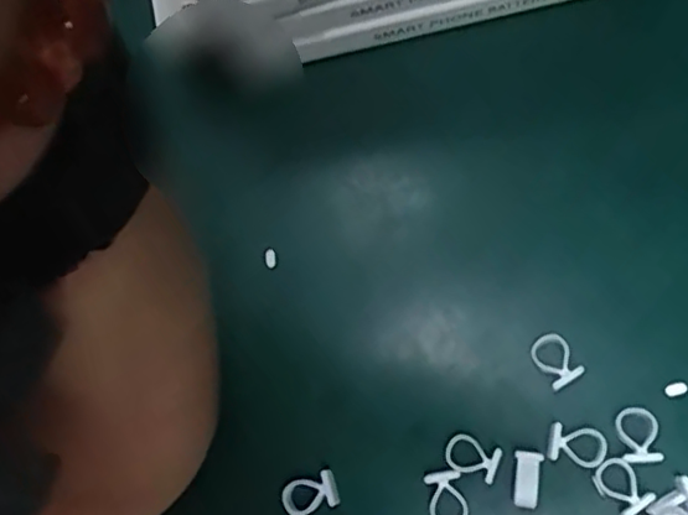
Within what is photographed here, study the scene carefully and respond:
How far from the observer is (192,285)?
0.527 feet

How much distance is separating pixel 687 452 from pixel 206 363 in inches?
6.27

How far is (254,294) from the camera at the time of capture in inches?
14.07

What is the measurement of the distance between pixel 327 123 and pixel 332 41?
55mm

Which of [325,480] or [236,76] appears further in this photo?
[236,76]

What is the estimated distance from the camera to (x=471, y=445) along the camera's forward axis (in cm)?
25.2

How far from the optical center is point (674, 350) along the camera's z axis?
10.02 inches

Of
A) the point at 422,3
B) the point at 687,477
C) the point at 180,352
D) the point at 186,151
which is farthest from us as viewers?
the point at 186,151

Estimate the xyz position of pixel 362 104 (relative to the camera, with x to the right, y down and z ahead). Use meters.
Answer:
(0.008, -0.067, 0.325)

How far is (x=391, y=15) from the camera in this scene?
281 millimetres

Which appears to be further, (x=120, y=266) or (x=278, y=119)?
(x=278, y=119)

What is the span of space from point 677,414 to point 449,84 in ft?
0.514

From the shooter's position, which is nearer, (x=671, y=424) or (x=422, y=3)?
(x=671, y=424)

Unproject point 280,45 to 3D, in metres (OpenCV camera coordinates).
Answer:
(-0.025, -0.084, 0.293)

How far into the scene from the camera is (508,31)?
0.975 ft

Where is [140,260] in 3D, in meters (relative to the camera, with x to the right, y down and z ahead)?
(-0.036, 0.001, 0.131)

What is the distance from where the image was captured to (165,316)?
0.496ft

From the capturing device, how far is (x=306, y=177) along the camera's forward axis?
1.159ft

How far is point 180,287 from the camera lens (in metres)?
0.152

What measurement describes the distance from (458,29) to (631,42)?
2.65 inches

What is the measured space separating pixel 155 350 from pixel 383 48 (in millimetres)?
184

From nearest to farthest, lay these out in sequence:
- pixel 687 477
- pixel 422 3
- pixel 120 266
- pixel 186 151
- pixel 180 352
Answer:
1. pixel 120 266
2. pixel 180 352
3. pixel 687 477
4. pixel 422 3
5. pixel 186 151

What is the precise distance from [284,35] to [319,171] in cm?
7.8
